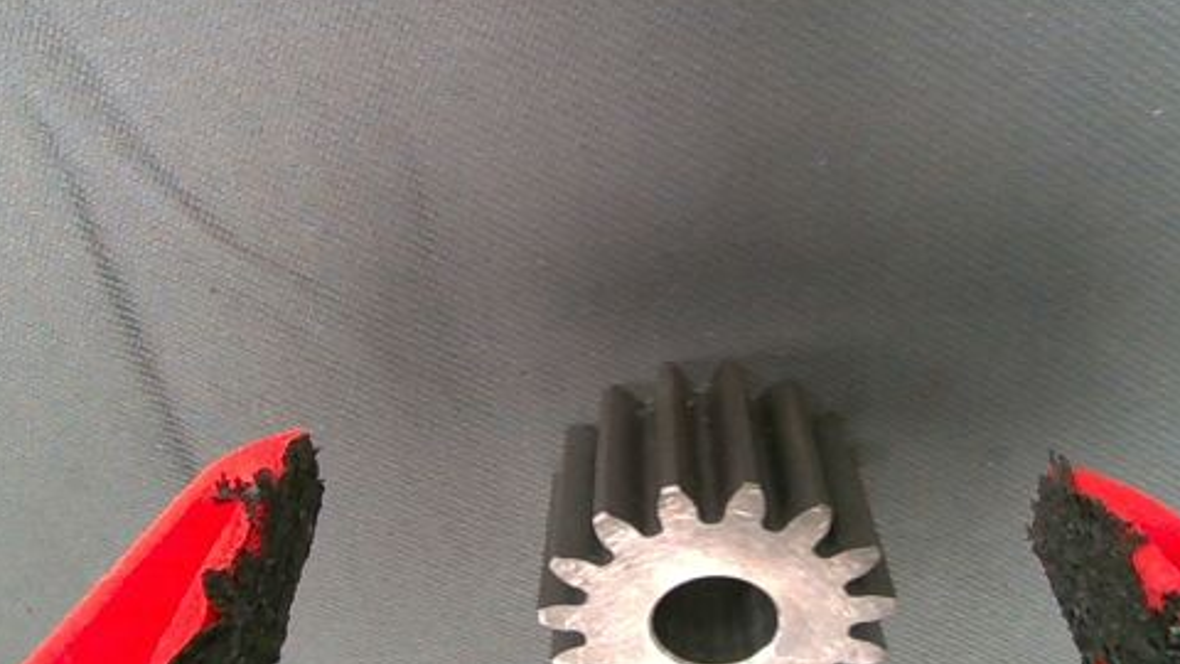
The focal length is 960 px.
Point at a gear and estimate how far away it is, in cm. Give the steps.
Position in the image: (714, 552)
Edge pixels: (552, 530), (884, 574)
Apparent span = √((884 − 552)² + (574 − 530)²) = 335 px
True span ≈ 4.1 cm
Distance = focal length × true span / apparent span = 960 × 4.1 / 335 = 11.7 cm
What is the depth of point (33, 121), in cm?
11.9
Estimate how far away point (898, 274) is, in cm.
12.3
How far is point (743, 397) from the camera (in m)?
0.124
